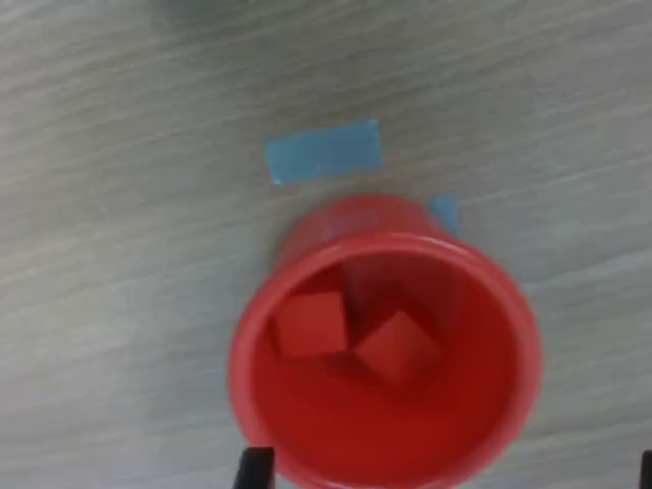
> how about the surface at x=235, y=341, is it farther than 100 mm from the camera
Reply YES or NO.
YES.
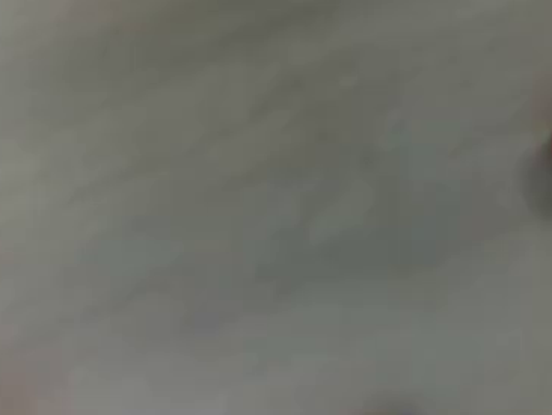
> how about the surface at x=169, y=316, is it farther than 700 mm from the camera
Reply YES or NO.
NO.
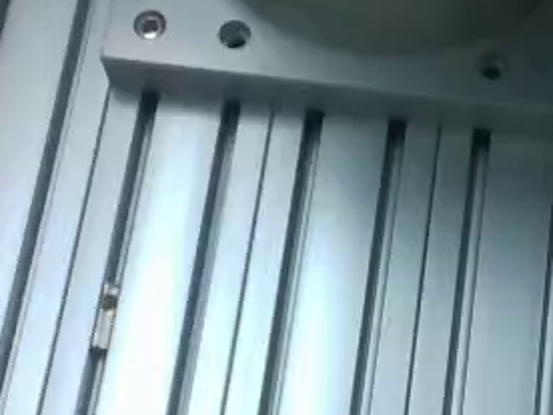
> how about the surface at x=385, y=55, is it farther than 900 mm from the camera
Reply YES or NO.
NO.
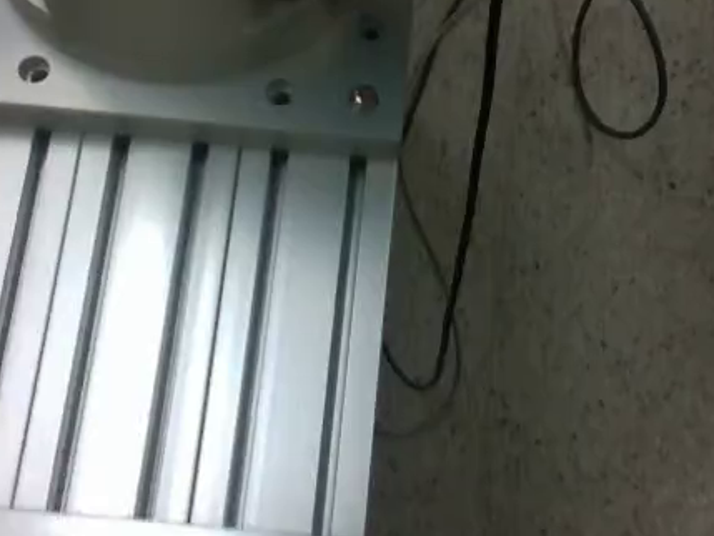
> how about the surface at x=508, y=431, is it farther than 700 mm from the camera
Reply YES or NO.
YES.
